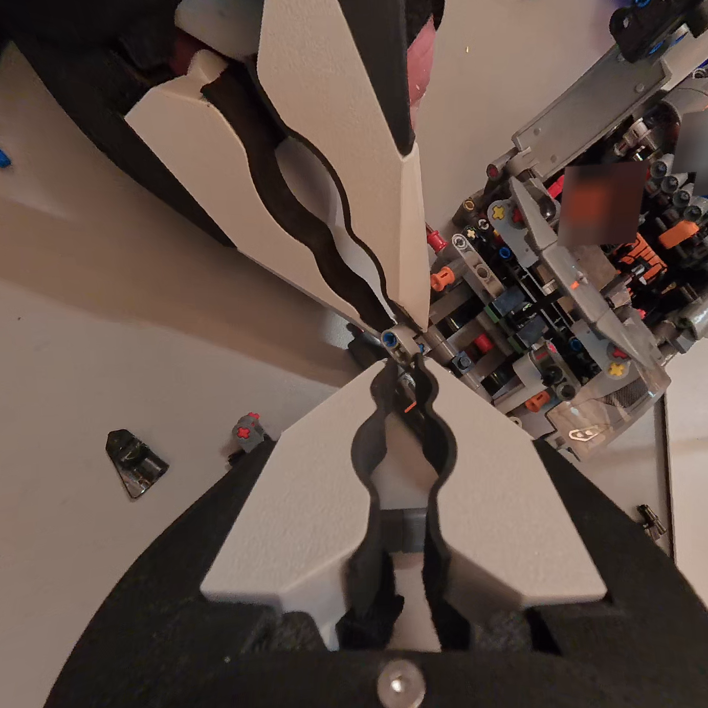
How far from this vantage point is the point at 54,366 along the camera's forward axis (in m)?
0.156

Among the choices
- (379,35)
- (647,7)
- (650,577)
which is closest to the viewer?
(650,577)

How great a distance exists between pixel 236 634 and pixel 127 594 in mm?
19

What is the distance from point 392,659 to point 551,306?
0.509 feet

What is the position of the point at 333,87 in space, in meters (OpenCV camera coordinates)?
(-0.003, -0.062, 0.108)

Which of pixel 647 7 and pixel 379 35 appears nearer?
pixel 379 35

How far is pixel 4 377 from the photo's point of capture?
0.496 ft

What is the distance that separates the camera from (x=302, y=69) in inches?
4.22

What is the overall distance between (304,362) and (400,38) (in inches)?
4.32

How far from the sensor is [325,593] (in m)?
0.064

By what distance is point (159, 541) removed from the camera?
0.072m

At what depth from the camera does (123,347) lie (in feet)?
0.532

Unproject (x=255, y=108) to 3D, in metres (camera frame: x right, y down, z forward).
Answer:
(-0.026, -0.068, 0.131)

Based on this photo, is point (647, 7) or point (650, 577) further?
point (647, 7)

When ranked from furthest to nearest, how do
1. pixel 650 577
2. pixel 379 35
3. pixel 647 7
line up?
1. pixel 647 7
2. pixel 379 35
3. pixel 650 577

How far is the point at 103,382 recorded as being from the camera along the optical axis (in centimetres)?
15.7

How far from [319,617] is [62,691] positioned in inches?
1.32

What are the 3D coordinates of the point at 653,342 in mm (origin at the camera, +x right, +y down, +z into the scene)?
(105, -4, 133)

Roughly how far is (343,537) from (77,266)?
15.1 cm

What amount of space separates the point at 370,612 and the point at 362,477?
0.297 ft

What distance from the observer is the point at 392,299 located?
140 mm

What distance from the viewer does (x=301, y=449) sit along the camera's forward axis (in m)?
0.092
